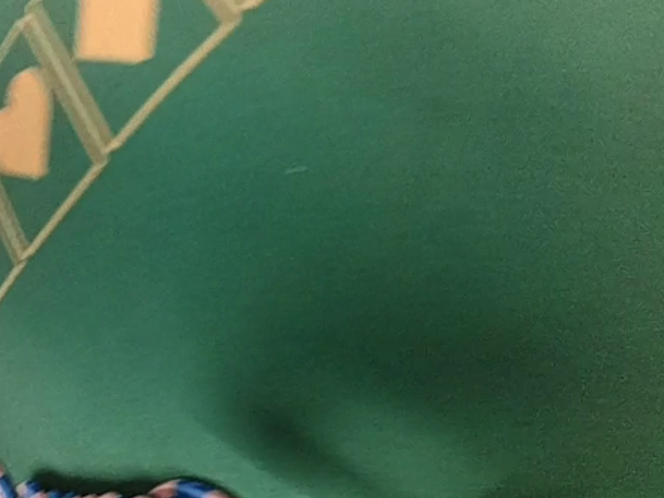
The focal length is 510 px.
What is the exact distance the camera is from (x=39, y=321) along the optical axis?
127mm

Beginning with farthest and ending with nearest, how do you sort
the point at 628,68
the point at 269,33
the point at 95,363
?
the point at 95,363, the point at 269,33, the point at 628,68

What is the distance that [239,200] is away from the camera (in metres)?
0.098

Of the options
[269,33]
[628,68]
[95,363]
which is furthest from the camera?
[95,363]

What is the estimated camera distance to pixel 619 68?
7.0cm

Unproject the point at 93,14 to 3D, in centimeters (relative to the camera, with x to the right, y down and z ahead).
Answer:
(-5.6, -5.7, 10.5)

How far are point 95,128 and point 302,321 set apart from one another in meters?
0.066

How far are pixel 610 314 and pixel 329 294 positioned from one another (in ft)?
0.165

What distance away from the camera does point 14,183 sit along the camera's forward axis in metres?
0.123

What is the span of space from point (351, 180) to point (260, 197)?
0.018 metres

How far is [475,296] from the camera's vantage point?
0.084 meters

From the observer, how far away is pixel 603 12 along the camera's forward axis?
0.069 m

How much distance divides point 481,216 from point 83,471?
5.22 inches

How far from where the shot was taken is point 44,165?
0.117 meters

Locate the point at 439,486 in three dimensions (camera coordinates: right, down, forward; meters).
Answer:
(0.022, 0.046, 0.091)

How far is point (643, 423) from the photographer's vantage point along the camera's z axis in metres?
0.075

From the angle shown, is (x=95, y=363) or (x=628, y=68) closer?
(x=628, y=68)

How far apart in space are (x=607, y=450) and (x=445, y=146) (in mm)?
61

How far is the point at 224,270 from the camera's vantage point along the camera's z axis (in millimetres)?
101

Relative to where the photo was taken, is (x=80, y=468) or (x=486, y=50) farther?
(x=80, y=468)

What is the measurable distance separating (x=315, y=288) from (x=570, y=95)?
0.185 ft

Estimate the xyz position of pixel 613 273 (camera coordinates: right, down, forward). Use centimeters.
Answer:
(4.6, 0.3, 7.5)

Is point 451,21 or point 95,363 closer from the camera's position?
point 451,21
